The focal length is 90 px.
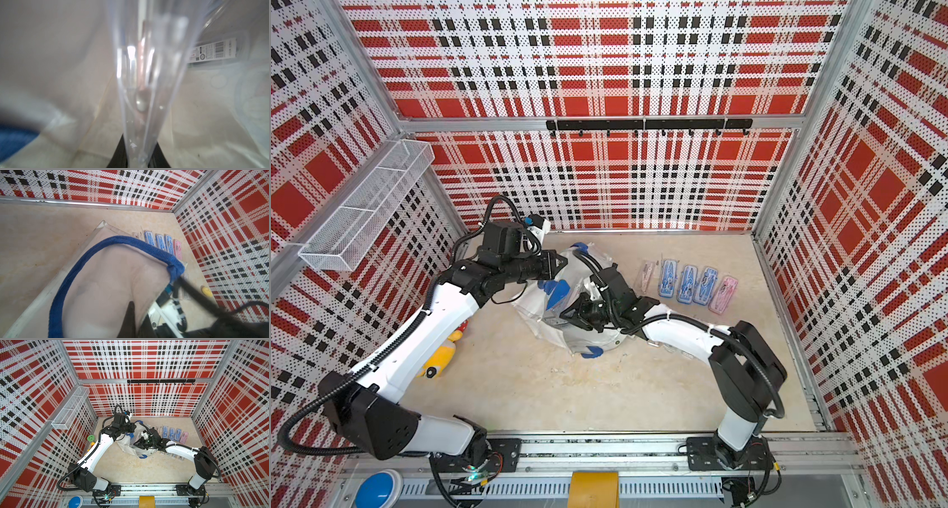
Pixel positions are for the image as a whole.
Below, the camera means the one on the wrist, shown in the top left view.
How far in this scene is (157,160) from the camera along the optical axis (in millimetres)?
62

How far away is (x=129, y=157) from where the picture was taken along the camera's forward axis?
0.071 meters

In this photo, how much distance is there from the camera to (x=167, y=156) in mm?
185

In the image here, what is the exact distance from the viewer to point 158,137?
0.170 m

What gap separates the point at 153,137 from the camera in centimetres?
15.1

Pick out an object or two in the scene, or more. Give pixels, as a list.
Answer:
- barcode label [212, 51]
